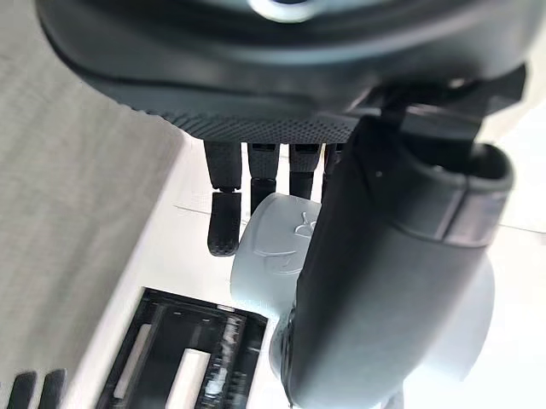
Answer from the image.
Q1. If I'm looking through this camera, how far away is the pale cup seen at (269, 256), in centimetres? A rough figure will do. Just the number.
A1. 12

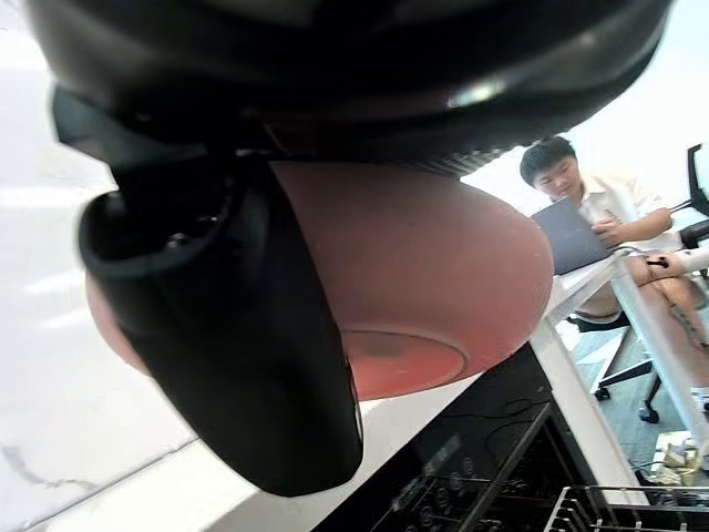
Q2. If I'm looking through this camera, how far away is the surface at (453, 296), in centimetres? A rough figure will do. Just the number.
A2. 8

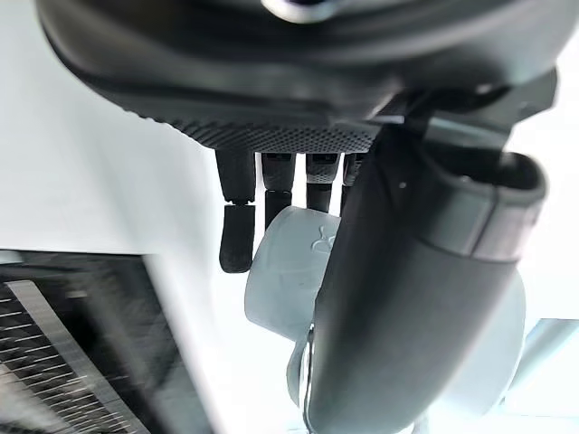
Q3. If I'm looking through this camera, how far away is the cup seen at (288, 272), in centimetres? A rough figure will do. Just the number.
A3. 12

